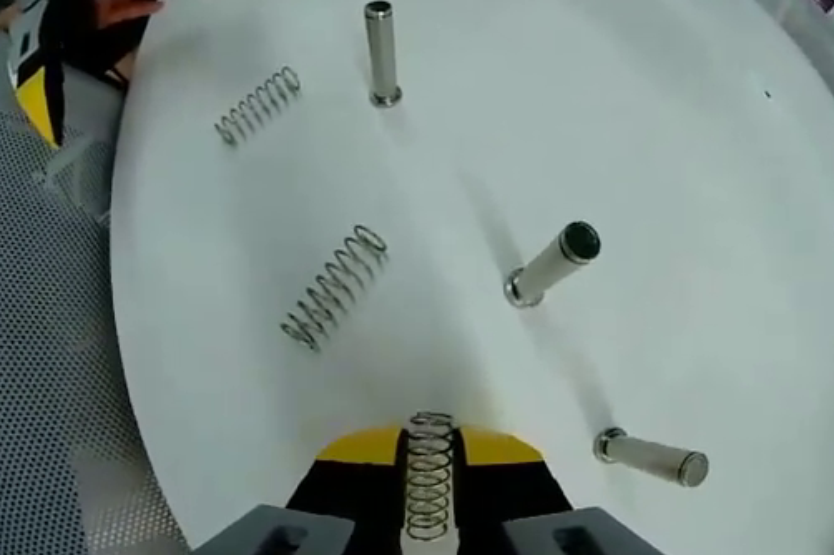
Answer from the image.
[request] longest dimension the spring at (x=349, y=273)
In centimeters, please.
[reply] 5.4
